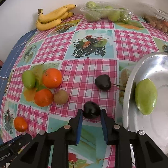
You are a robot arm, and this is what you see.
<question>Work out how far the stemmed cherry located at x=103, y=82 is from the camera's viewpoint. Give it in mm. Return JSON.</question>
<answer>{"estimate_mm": 125}</answer>
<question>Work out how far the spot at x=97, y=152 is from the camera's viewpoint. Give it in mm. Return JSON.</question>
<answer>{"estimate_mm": 99}</answer>
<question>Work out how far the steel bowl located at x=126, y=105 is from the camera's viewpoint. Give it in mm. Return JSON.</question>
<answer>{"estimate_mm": 91}</answer>
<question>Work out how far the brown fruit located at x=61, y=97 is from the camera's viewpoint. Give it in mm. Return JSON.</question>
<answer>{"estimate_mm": 131}</answer>
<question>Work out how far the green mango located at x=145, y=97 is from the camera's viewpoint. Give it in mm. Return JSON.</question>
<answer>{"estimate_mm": 88}</answer>
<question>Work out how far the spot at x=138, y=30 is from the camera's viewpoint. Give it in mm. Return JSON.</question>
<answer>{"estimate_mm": 179}</answer>
